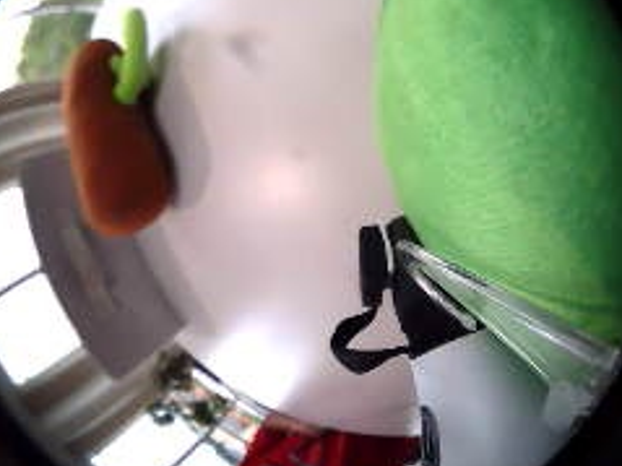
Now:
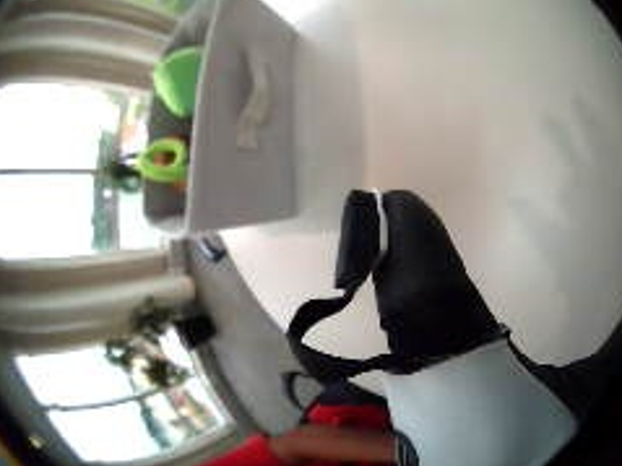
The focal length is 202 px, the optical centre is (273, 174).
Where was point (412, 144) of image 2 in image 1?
[218, 296]
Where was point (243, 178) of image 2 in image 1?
[119, 333]
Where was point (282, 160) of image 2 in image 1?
[145, 297]
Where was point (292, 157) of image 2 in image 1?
[155, 286]
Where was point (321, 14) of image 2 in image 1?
hidden
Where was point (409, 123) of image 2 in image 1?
[207, 277]
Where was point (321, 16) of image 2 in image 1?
hidden
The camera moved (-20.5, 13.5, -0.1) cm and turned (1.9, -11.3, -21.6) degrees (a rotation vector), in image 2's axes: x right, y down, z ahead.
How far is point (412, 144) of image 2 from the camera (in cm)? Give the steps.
In image 1: (218, 296)
Lens distortion: too large to triangulate
Depth by eye ≈ 18.3 cm
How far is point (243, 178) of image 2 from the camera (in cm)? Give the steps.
In image 1: (119, 333)
Lens distortion: too large to triangulate
Depth by eye ≈ 21.9 cm
